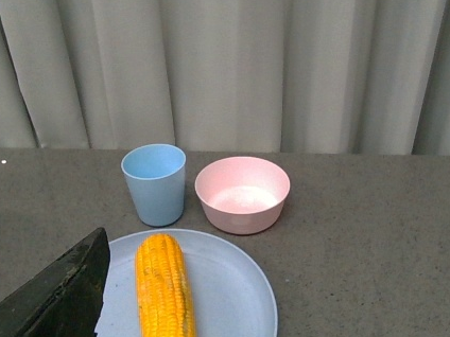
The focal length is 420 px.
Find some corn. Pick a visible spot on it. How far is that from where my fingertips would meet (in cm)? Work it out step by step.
Where the fingertips would meet: pixel (272, 238), depth ≈ 10.0 cm
Corn: pixel (165, 293), depth ≈ 38.4 cm
Forward = object depth - fingertip depth = 38.4 - 10.0 = 28.4 cm
Right of the fingertips ≈ -7.6 cm
Down from the fingertips ≈ 11.3 cm
Distance = sqrt(forward^2 + right^2 + down^2) = sqrt(28.4^2 + (-7.6)^2 + 11.3^2) = 31.5 cm
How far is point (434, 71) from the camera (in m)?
0.646
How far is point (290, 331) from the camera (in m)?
0.403
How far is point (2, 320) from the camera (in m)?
0.067
